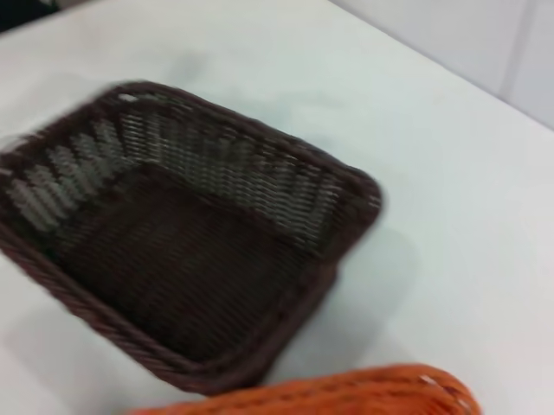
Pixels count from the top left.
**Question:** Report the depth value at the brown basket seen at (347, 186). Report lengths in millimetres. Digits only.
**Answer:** 475

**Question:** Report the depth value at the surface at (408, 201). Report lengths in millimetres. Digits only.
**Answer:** 587

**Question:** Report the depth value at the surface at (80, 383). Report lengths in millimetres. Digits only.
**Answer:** 464

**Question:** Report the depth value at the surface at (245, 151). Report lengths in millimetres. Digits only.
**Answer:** 523

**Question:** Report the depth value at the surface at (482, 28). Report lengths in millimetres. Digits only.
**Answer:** 660

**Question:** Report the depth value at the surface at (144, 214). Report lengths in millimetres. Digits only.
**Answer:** 583

